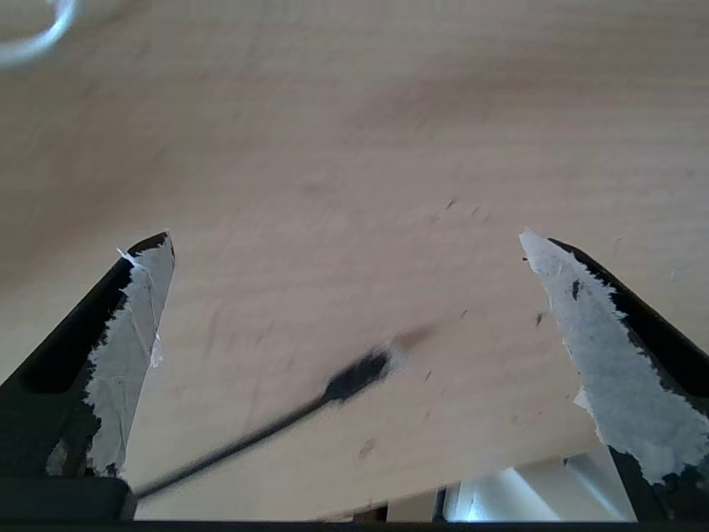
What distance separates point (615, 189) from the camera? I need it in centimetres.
27 cm
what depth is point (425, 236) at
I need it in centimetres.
23 cm
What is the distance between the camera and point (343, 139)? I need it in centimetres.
19 cm
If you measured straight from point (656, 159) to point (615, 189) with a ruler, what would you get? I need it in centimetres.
3 cm
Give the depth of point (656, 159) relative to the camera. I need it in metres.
0.27 m
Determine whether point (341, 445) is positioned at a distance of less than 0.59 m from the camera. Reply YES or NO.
YES
